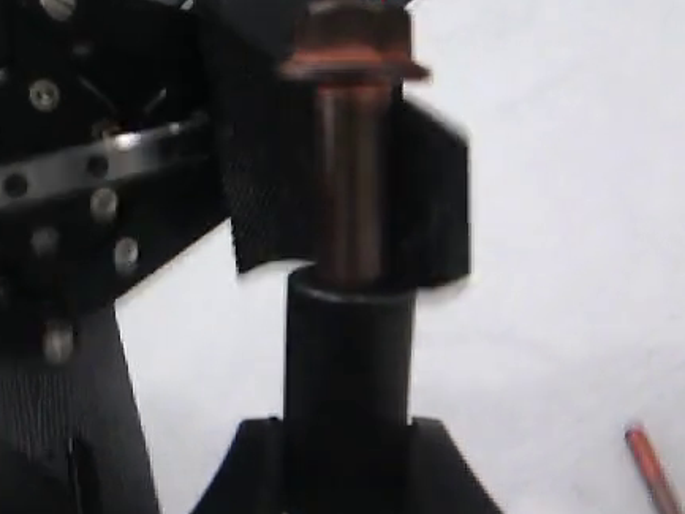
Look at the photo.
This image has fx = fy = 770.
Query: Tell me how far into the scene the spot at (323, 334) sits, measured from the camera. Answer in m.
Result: 0.101 meters
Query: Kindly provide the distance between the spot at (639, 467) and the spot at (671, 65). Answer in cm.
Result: 24.7 centimeters
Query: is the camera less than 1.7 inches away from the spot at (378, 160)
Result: no
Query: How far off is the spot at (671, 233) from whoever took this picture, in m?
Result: 0.396 meters
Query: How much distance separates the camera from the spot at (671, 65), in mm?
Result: 461 millimeters
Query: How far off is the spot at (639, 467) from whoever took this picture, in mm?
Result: 337 millimeters
